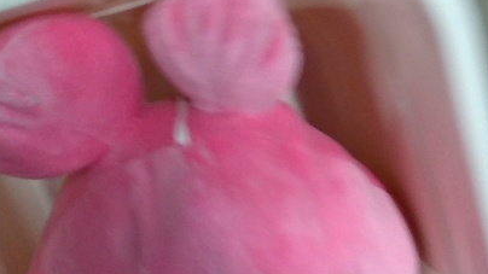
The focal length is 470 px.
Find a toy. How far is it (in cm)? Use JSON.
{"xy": [253, 257], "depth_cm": 17.2}
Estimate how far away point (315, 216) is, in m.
0.181
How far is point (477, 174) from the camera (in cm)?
18.4
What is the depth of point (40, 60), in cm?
16.4
